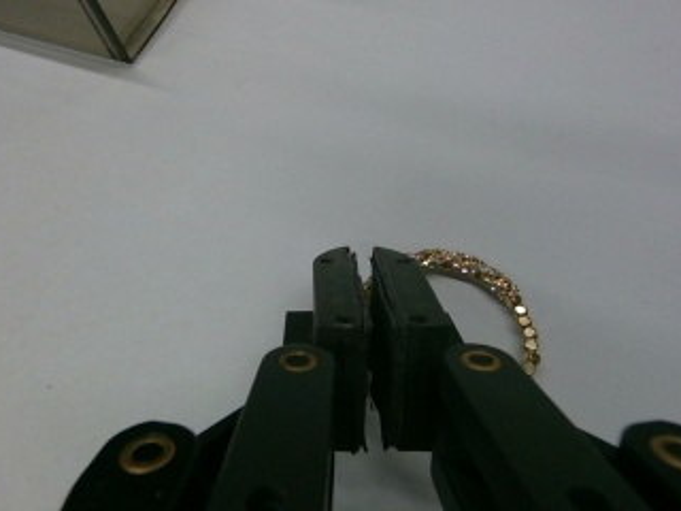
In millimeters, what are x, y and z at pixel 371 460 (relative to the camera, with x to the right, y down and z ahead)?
(5, 37, 84)

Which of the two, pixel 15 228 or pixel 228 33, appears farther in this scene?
pixel 228 33

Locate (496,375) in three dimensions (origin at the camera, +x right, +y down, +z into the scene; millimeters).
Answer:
(22, 17, 67)

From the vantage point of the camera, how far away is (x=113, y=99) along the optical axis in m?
0.15

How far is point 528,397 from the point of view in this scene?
2.44 inches

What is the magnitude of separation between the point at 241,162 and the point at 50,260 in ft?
0.20

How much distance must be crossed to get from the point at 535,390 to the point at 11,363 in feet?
0.40

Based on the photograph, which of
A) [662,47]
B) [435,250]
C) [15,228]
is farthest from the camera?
[662,47]

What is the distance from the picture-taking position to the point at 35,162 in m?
0.14

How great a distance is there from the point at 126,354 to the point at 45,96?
0.337 ft

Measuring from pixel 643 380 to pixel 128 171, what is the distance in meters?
0.15

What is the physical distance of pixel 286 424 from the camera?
56 mm

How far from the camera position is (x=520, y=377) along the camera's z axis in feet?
0.22

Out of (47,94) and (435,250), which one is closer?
(435,250)

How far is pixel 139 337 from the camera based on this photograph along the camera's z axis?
0.380 ft

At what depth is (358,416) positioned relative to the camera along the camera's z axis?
0.08 meters

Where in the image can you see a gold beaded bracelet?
(492, 288)

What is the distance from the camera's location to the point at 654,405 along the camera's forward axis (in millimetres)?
105
